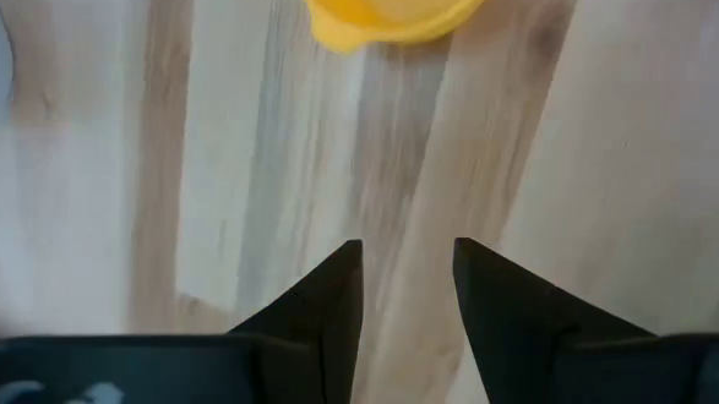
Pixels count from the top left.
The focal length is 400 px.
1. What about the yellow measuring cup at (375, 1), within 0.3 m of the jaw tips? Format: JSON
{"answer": true}
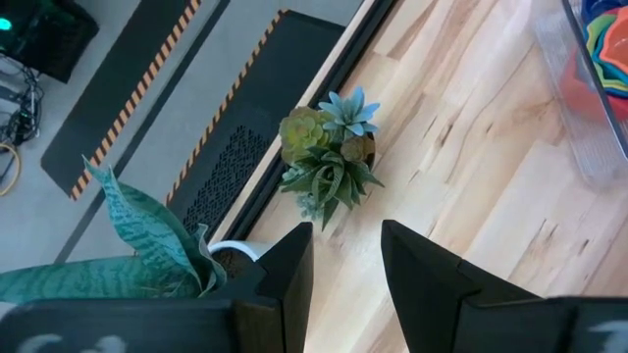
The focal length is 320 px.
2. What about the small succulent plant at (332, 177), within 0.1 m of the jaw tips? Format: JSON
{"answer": false}
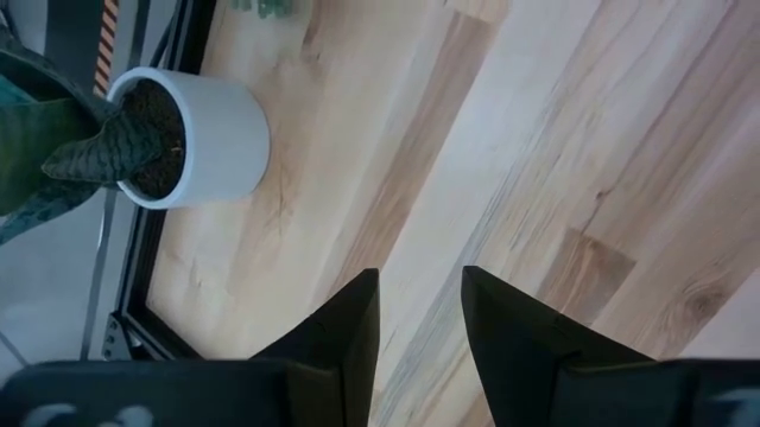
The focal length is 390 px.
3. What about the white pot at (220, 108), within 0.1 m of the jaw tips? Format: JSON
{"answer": false}
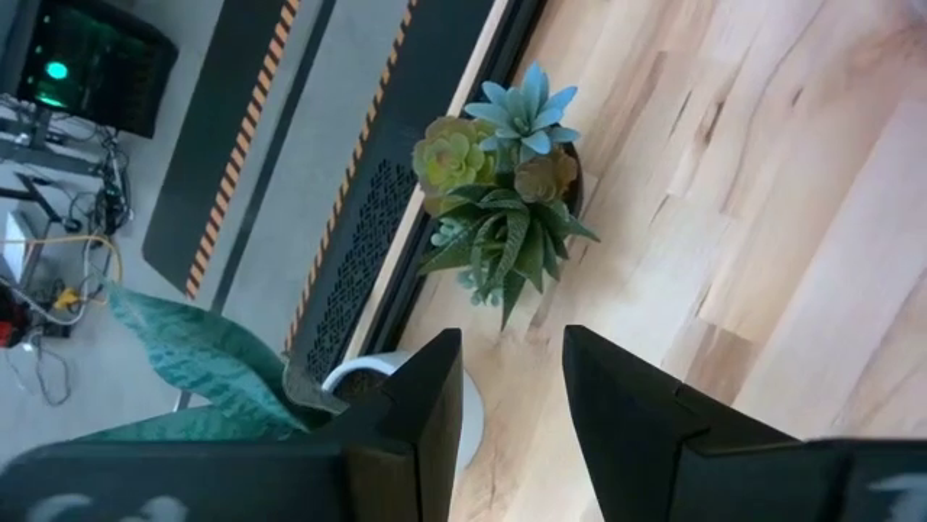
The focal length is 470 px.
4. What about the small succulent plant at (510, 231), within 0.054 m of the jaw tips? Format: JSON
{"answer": false}
